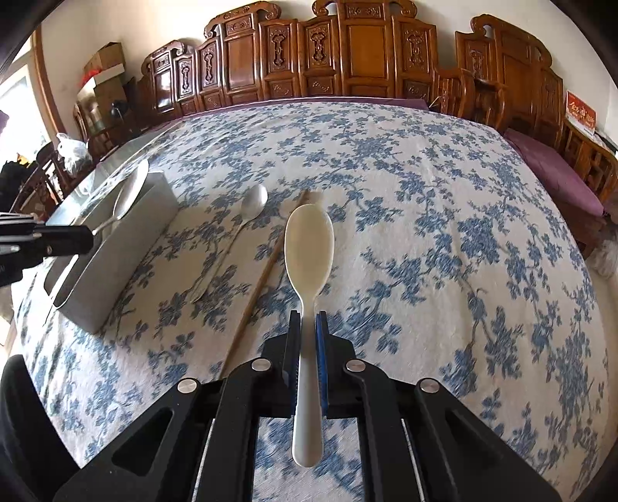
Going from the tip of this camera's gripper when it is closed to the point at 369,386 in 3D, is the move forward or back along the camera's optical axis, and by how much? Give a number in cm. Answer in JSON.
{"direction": "back", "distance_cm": 6.2}

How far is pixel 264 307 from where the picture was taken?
173 millimetres

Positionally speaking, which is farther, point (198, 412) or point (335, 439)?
point (335, 439)

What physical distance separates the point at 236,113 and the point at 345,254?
59.2 centimetres

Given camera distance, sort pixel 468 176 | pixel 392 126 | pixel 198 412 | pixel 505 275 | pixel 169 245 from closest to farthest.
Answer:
pixel 198 412, pixel 505 275, pixel 169 245, pixel 468 176, pixel 392 126

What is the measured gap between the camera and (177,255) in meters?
0.221

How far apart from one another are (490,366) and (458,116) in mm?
709

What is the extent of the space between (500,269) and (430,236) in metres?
0.077

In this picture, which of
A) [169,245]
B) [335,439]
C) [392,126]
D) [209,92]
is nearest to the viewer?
[335,439]

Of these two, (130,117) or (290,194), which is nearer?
(290,194)

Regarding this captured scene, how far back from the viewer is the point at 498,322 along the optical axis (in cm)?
13.7

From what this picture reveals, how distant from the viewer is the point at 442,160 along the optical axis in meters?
0.288

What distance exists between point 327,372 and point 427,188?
24.8 centimetres

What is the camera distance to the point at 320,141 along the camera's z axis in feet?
1.142

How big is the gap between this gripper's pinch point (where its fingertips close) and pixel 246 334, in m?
0.057

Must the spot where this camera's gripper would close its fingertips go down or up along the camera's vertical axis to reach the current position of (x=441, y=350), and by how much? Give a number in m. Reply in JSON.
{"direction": "down", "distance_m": 0.024}

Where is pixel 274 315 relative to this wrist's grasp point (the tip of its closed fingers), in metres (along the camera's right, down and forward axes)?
(-0.025, 0.003, 0.039)

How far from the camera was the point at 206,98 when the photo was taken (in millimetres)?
1170

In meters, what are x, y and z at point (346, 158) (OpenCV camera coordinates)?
(0.051, -0.136, 0.295)

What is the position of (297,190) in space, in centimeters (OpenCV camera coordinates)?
(-1.2, -8.0, 26.3)

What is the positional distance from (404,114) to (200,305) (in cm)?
53.6

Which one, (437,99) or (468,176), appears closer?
(468,176)

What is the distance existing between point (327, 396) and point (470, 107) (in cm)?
74.7

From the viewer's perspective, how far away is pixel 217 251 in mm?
217

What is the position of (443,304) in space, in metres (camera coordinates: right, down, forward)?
(0.102, 0.033, 0.156)

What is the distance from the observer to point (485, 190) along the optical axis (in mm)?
237

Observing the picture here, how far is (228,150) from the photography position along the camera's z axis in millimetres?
374
